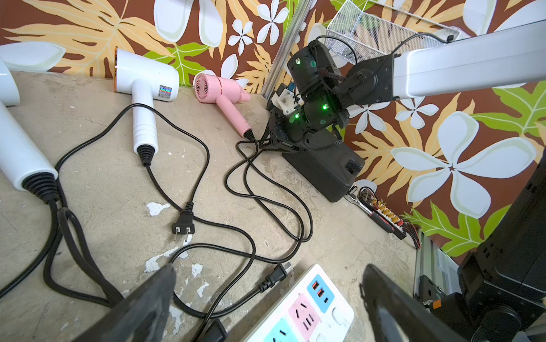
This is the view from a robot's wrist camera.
side offset from the jaws to the small black plug at x=182, y=227: left by 11.4 cm
the small black plug at x=182, y=227 approach depth from the jaw tips: 12.7 cm
